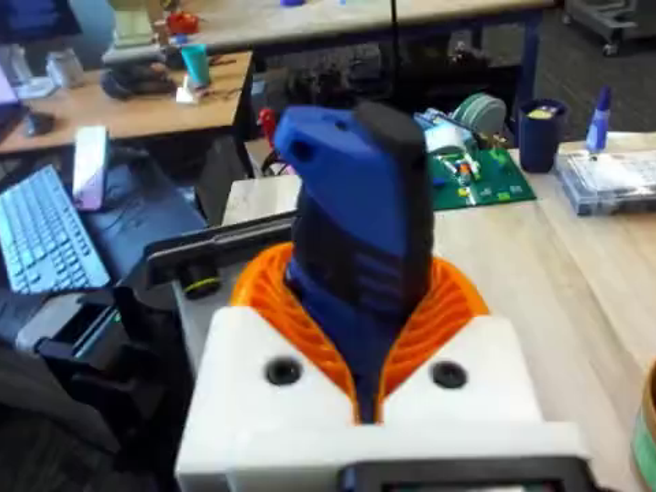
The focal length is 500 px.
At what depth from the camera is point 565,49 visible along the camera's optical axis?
140.08 inches

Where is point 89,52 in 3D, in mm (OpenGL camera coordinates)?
(-1076, 877, -2298)

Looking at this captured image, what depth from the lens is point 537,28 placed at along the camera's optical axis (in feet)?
6.640

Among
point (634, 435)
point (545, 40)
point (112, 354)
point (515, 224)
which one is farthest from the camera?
point (545, 40)

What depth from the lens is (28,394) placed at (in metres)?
0.424

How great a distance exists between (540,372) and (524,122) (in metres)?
0.422

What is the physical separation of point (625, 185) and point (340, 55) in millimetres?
2586

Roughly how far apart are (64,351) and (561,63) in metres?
3.751

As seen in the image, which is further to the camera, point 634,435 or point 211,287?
point 634,435

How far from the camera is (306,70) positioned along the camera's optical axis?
2962 mm

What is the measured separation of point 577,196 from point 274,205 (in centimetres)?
46.1

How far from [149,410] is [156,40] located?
2104mm

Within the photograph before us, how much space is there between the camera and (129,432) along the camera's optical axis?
15.20 inches

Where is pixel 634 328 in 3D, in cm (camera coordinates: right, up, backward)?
(34.2, -9.2, -54.2)

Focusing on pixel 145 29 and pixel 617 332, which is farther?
pixel 145 29

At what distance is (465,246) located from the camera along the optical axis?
2.243ft

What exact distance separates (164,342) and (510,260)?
1.592ft

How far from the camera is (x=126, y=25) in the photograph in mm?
2183

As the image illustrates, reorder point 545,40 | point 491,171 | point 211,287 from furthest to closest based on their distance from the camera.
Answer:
point 545,40 → point 491,171 → point 211,287

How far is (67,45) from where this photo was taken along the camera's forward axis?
2.080 metres

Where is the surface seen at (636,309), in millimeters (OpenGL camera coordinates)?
(357, -74, -562)

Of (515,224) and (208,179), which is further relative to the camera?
(208,179)

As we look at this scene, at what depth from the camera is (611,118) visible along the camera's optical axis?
270.3 cm
